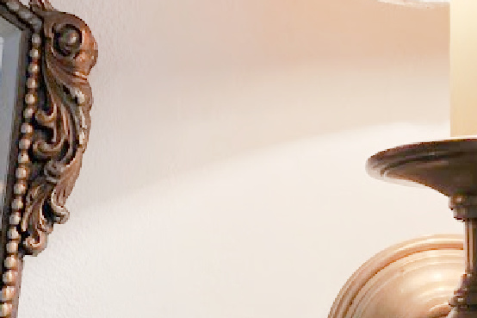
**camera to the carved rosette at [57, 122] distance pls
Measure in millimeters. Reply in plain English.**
From the viewpoint of this photo, the carved rosette at [57, 122] is 747 millimetres away.

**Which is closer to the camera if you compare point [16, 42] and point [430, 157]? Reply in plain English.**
Of point [16, 42] and point [430, 157], the one in front from the camera's view is point [430, 157].

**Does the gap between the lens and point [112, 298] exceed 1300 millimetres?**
no

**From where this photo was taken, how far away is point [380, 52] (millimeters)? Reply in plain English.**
Looking through the camera, point [380, 52] is about 798 millimetres away.

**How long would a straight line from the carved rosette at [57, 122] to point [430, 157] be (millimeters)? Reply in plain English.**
The vector from the carved rosette at [57, 122] to point [430, 157] has a length of 191 millimetres.

